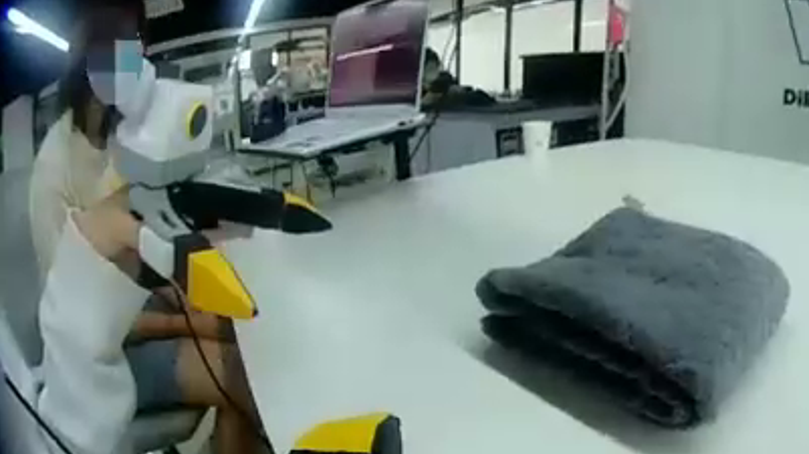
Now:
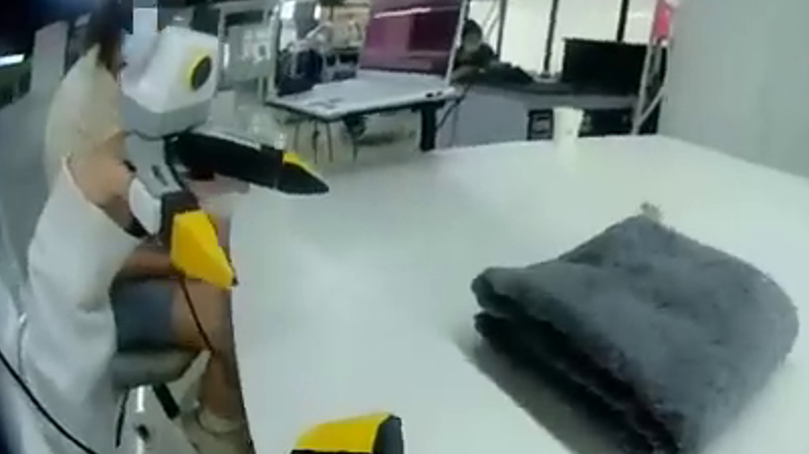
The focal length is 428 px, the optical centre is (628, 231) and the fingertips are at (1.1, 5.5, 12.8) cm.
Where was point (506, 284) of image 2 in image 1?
[509, 283]
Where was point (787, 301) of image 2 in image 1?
[774, 266]
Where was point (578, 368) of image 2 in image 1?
[588, 346]
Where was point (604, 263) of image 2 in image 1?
[596, 254]
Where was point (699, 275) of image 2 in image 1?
[688, 251]
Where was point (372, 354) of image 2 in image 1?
[383, 368]
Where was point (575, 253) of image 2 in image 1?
[569, 248]
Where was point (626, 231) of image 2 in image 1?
[613, 221]
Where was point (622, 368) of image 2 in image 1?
[631, 339]
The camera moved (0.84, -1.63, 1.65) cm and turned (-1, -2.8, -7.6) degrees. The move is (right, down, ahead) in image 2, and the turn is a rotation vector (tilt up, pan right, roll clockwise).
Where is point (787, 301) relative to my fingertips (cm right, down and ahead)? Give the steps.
Same point in image 1: (774, 266)
Lens distortion: too large to triangulate
Depth ≈ 30.7 cm
Right of the camera ≈ 12.1 cm
Down from the camera ≈ 5.3 cm
From the fingertips = (right, down, depth) − fingertips = (12.1, 5.3, 30.7) − (1.1, 5.5, 12.8) = (11.0, -0.2, 17.9) cm
Is that point where the fingertips would close? no
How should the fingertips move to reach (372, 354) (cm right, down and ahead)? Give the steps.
Same point in image 1: (383, 368)
Lens distortion: too large to triangulate
Depth ≈ 25.6 cm
Right of the camera ≈ -18.3 cm
Down from the camera ≈ 8.7 cm
From the fingertips = (right, down, depth) − fingertips = (-18.3, 8.7, 25.6) − (1.1, 5.5, 12.8) = (-19.4, 3.2, 12.8) cm
Is that point where the fingertips would close? no
